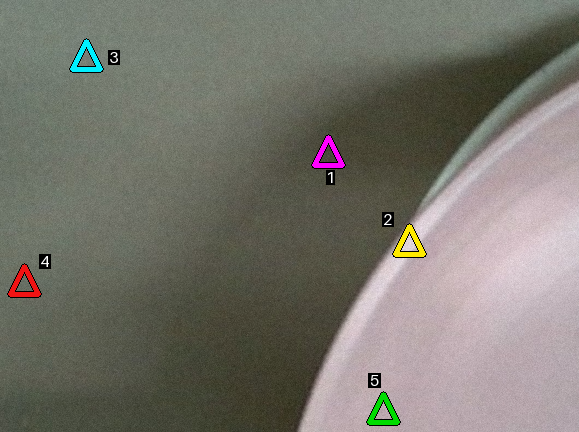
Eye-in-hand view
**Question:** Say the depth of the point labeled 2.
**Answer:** The distance from the camera to the point labeled 2 comes out to 15.5 cm.

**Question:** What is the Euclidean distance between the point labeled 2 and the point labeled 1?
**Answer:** Straight-line distance, the point labeled 2 to the point labeled 1: 6.4 cm.

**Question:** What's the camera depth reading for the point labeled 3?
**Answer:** From the lens, the point labeled 3 is about 20.6 cm away.

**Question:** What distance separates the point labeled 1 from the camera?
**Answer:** The distance from the camera to the point labeled 1 comes out to 21.4 cm.

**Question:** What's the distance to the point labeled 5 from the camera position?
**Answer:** Along the camera's viewing axis, the point labeled 5 is 16.4 cm out.

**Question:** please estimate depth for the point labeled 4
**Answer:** From the viewpoint of this photo, the point labeled 4 is 21.7 cm away.

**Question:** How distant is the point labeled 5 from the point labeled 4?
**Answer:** The point labeled 4 and the point labeled 5 sit about 10.3 cm from each other.

